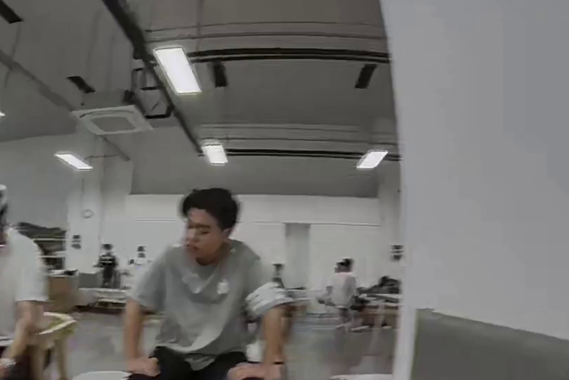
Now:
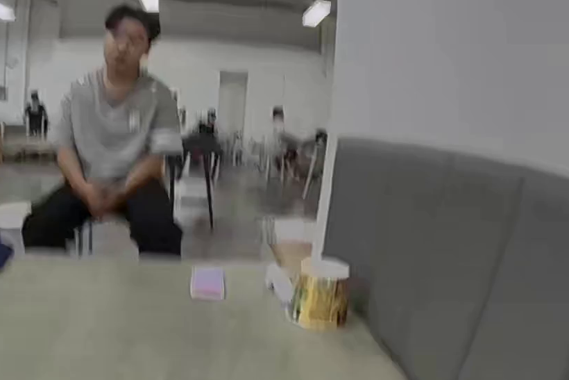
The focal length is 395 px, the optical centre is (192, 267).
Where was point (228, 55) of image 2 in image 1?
[291, 207]
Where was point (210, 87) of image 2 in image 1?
[276, 239]
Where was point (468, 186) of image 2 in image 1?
[533, 368]
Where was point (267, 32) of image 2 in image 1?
[326, 183]
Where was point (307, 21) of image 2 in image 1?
[363, 166]
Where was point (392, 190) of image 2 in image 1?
[467, 368]
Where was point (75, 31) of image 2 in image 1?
[147, 187]
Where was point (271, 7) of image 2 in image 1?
[329, 156]
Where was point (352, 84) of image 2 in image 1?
[422, 255]
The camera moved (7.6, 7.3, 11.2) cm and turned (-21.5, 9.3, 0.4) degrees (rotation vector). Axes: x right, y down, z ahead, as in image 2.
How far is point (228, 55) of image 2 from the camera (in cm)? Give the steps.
Match in image 1: (291, 207)
Lens distortion: too large to triangulate
Depth ≈ 690.7 cm
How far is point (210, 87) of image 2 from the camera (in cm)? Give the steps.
Match in image 1: (276, 239)
Lens distortion: too large to triangulate
Depth ≈ 704.0 cm
